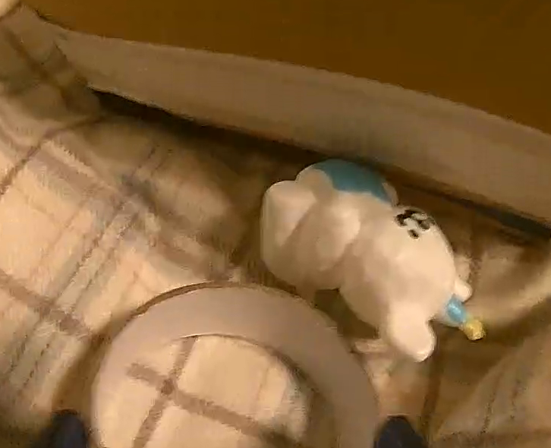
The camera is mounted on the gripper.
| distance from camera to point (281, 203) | 0.15m. |
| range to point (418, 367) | 0.15m. |
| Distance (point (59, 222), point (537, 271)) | 0.17m. |
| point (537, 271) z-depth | 0.15m. |
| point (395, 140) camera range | 0.14m. |
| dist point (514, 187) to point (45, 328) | 0.16m. |
